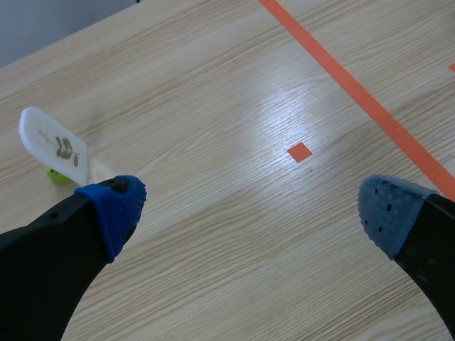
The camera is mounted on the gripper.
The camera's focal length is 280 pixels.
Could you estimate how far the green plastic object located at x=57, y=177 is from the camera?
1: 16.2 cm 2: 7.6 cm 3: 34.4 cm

3

